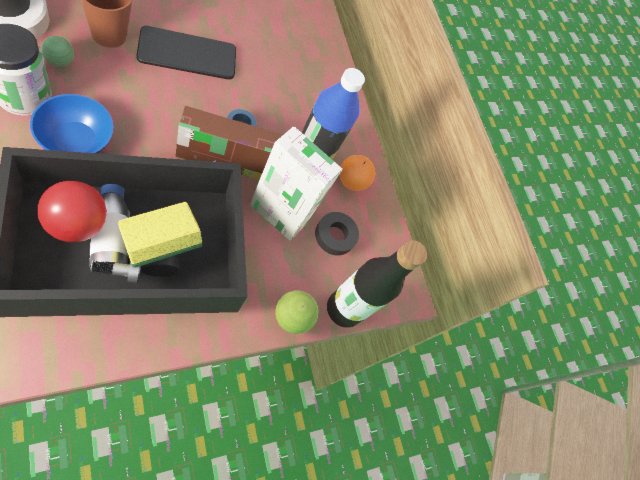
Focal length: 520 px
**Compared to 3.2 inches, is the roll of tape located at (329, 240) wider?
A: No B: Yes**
A

